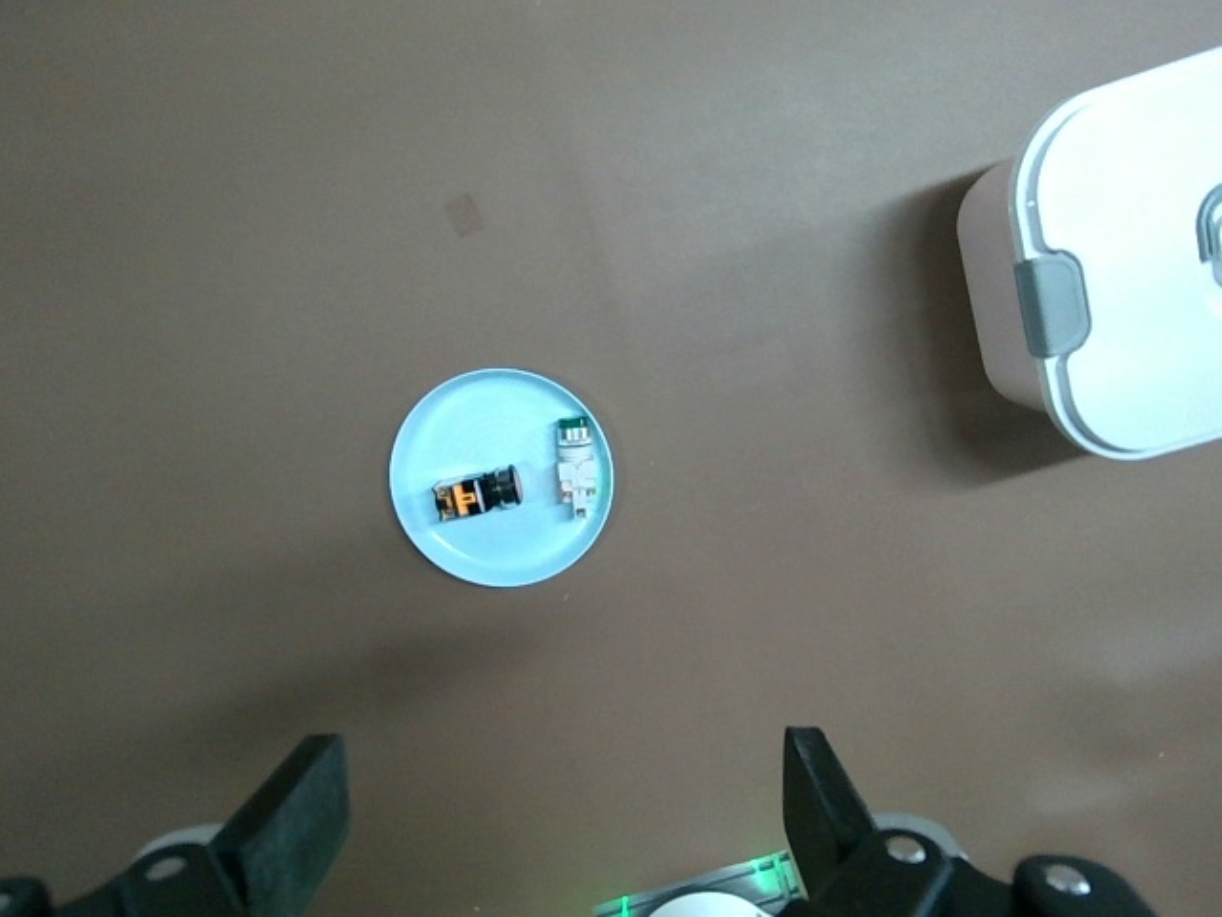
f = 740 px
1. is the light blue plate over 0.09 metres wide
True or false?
true
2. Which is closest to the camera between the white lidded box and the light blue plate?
white lidded box
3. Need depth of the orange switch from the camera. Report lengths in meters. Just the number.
0.61
